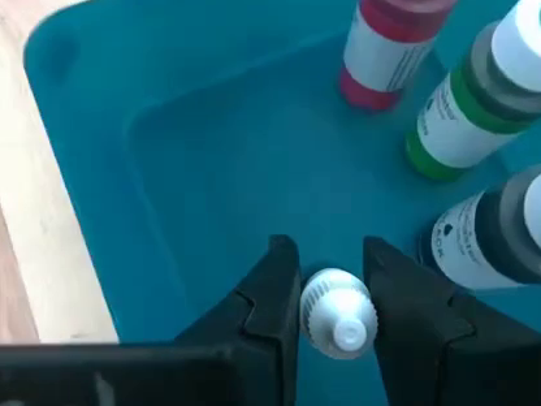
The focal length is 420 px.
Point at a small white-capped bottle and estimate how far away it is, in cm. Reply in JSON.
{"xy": [337, 314], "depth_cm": 8.3}
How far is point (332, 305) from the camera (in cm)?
8.5
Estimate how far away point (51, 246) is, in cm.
19.1
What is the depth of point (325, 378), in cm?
17.8
